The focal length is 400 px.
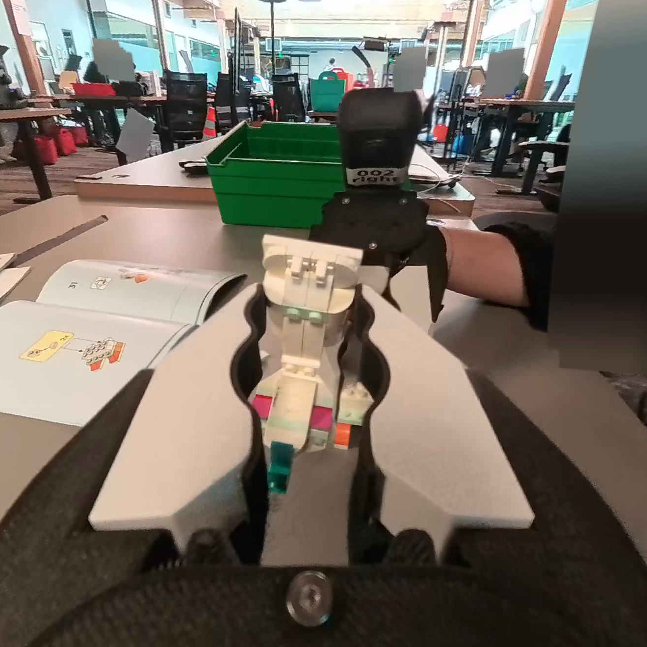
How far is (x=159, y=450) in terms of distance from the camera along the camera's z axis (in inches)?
2.88

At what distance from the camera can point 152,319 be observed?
1.131ft

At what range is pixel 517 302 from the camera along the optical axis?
0.40 meters

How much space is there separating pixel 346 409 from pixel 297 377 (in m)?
0.08

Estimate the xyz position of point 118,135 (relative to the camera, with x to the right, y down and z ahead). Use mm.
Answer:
(-2270, -2092, 4385)

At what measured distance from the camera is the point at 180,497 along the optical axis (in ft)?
0.21

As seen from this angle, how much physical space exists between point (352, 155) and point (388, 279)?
88 mm

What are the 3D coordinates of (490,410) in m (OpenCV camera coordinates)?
(0.035, 0.018, 0.084)

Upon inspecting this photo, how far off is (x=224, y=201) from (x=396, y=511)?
0.58 meters

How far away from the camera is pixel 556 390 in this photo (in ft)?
0.94

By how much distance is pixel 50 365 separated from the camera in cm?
28.6

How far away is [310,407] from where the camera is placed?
151mm

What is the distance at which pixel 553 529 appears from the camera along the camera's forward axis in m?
0.06

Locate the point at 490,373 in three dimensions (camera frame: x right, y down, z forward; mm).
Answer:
(127, 38, 302)

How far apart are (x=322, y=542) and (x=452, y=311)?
26.8 centimetres

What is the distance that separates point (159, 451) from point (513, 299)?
1.284 feet

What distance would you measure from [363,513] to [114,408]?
6.02 inches

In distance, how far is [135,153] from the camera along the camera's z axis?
4.10 m
